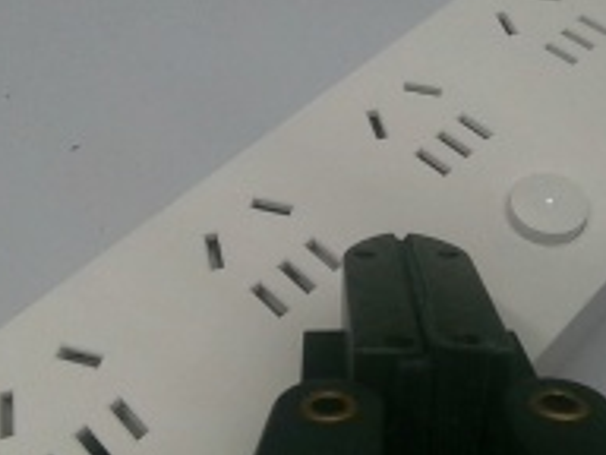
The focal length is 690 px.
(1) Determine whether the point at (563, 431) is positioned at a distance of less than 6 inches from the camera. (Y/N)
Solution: Y
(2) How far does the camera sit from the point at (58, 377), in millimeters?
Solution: Roughly 110 millimeters.
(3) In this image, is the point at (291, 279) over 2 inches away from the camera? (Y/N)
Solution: Y
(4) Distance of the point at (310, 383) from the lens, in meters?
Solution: 0.076 meters, roughly.
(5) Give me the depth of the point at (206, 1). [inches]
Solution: Maybe 8.3 inches.
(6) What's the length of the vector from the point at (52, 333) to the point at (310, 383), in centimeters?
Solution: About 5.8 centimeters.
